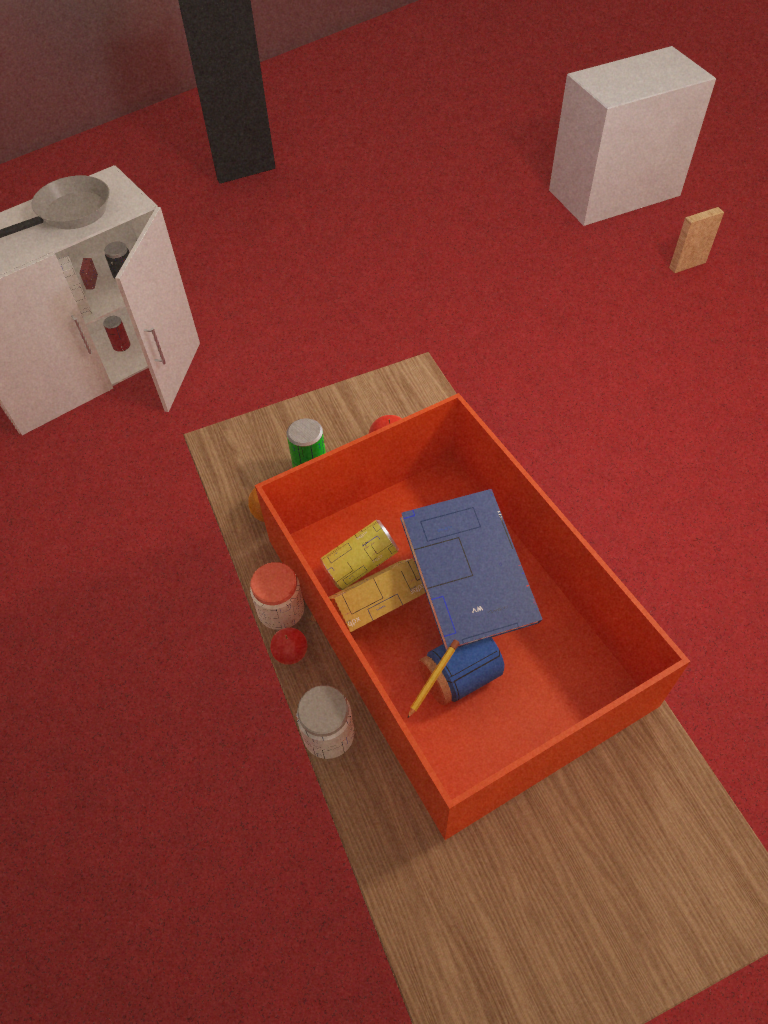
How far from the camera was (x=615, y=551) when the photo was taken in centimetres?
243.7

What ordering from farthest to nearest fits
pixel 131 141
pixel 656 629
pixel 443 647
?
pixel 131 141, pixel 443 647, pixel 656 629

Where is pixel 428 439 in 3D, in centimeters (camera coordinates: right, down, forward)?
(8.2, -13.3, 147.8)

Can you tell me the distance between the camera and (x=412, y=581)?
130.9cm

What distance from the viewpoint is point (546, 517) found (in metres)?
1.319

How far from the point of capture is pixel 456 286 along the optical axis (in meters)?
3.153

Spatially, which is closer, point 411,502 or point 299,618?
point 299,618

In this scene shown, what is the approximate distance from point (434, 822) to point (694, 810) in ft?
1.251

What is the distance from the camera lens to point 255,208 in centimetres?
348.3

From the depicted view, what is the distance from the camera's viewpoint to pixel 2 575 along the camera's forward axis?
2449 mm

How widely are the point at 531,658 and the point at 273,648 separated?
1.382 ft

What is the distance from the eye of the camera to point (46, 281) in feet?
8.045

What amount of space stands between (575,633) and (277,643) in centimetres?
49.4

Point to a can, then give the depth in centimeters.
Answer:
[359, 555], 132.6 centimeters

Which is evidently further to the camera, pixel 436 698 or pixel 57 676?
pixel 57 676

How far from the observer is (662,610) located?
231.8 centimetres

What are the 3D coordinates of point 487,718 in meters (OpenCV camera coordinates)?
(0.163, 0.324, 1.263)

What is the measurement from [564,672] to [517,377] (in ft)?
5.696
